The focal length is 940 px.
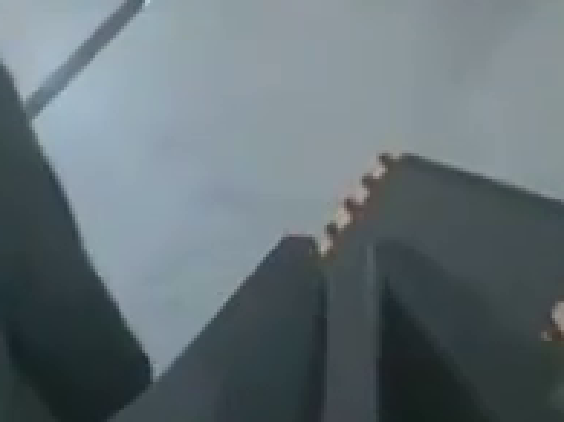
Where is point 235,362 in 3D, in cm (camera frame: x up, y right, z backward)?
(-1.2, -0.4, -7.5)

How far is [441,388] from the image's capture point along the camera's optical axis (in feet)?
0.26

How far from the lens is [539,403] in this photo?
0.07 m

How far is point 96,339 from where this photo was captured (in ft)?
2.93

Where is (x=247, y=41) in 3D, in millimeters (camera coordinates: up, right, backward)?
(414, -85, -2263)

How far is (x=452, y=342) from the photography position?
3.13 inches

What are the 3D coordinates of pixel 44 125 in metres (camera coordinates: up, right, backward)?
(0.212, -0.585, -2.288)

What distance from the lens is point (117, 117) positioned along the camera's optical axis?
2.23 meters

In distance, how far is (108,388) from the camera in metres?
0.93

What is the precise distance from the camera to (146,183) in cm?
205.4

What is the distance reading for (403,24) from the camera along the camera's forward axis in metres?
2.14

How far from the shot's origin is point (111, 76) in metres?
2.34

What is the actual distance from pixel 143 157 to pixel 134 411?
2063mm
